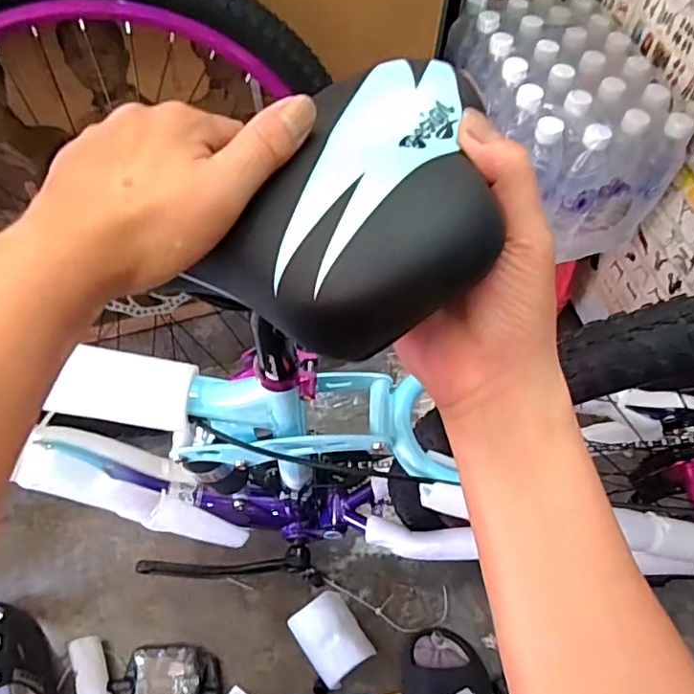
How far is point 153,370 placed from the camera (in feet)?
1.542

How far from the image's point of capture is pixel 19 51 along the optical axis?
615 millimetres

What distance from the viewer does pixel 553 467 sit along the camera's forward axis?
0.257 metres

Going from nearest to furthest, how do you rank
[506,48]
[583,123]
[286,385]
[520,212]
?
[520,212] → [286,385] → [583,123] → [506,48]

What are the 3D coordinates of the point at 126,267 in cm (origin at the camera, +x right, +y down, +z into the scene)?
(-9.3, -3.3, 24.0)

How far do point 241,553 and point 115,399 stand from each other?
493 mm

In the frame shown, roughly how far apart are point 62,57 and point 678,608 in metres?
1.107

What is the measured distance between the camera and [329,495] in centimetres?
69.9

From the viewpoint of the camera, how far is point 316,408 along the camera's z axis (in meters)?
0.968

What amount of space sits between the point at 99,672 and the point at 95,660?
16 mm

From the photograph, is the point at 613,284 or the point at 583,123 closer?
the point at 583,123

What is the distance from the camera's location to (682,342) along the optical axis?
0.349m

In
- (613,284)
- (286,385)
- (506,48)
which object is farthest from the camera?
(613,284)

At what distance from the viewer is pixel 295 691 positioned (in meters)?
0.747

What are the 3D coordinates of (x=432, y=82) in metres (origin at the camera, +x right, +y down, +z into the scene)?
(0.041, -0.126, 0.275)

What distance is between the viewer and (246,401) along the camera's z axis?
0.439m

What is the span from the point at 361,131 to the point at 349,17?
562mm

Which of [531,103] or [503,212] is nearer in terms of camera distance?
[503,212]

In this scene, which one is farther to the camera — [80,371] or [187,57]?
[187,57]

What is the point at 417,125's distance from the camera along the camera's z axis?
0.846 ft

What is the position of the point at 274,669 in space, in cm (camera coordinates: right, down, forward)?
(-10.2, 45.3, 76.3)

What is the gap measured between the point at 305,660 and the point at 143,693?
21.5 centimetres

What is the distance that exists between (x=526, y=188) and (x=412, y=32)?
0.604 metres
